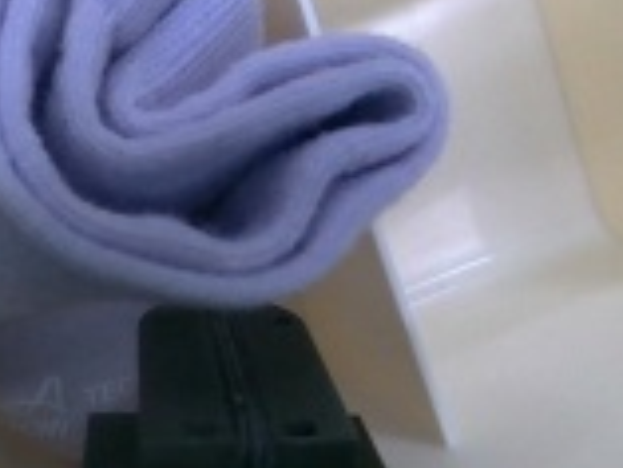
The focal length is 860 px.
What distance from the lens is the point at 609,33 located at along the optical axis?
151 millimetres

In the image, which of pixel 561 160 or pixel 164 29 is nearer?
pixel 164 29

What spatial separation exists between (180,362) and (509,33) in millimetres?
100

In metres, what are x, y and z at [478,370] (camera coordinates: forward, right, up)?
(0.139, 0.025, -0.021)

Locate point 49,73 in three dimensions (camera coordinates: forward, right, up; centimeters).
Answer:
(6.7, -2.1, 1.3)

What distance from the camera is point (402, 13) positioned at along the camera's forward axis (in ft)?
0.51

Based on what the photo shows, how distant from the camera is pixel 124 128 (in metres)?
0.07

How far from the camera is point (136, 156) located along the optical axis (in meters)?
0.07

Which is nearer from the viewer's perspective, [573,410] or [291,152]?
[291,152]

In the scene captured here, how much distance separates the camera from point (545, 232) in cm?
16.9

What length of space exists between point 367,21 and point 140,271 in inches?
4.03

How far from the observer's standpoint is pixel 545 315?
151mm

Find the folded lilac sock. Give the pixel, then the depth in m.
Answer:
(164, 136), 0.067 m

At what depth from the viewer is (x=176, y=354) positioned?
3.58 inches

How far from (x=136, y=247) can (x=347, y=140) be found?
0.061 ft

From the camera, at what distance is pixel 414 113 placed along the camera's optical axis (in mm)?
71

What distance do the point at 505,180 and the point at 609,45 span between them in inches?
1.07
